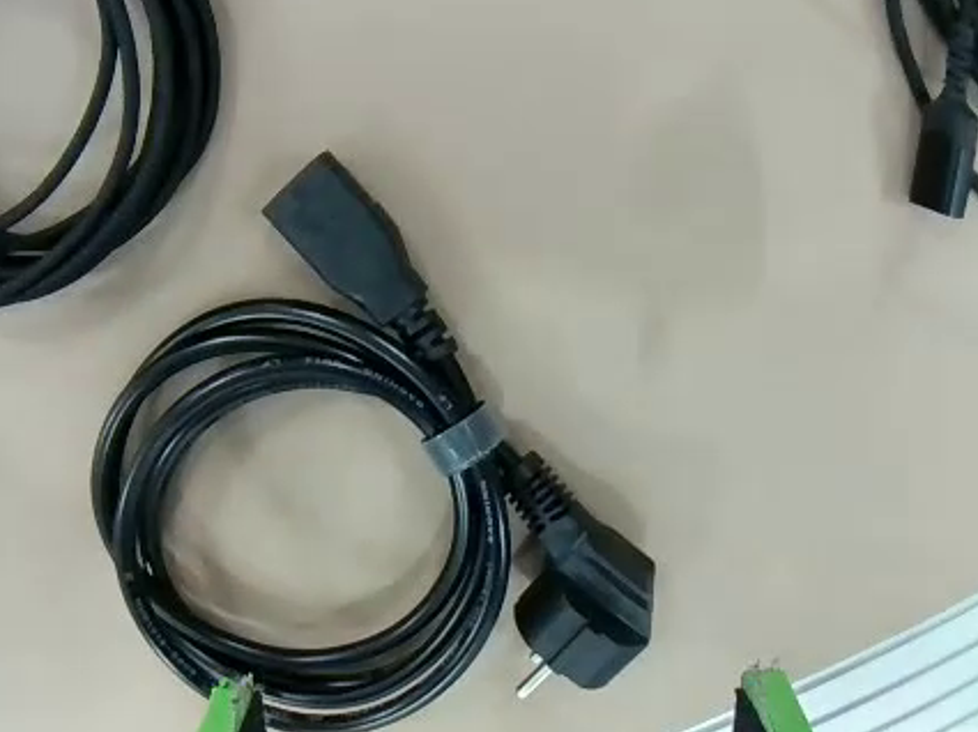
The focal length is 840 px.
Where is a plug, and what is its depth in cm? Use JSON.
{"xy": [583, 615], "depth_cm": 22.5}
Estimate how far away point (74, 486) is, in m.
0.237
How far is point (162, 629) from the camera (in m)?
0.237
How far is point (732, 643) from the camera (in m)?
0.268
